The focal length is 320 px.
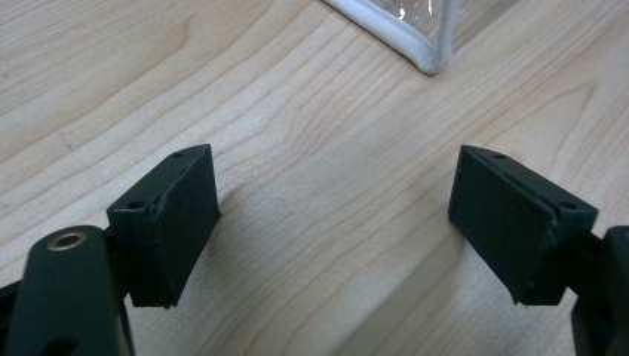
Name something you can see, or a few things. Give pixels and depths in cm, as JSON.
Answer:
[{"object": "bag", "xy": [426, 51], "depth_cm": 13.3}]

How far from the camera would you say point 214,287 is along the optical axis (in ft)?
0.316

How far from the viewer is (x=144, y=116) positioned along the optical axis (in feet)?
0.394

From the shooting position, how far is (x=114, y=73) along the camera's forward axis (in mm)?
128

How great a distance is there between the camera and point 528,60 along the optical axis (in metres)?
0.136

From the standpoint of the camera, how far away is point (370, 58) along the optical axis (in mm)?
134

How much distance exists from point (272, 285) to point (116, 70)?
106 millimetres

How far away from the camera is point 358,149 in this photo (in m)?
0.116

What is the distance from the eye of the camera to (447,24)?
0.133 metres

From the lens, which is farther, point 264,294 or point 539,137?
point 539,137

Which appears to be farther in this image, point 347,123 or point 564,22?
point 564,22

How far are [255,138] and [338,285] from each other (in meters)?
0.058

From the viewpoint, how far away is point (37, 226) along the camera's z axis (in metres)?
0.103

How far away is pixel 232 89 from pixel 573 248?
0.376 feet

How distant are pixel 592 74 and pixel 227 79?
151 millimetres

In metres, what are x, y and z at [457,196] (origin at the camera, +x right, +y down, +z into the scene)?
(0.042, 0.005, 0.094)

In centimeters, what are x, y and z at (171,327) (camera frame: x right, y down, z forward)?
(-4.1, 4.3, 9.2)

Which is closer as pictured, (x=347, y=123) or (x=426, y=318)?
(x=426, y=318)
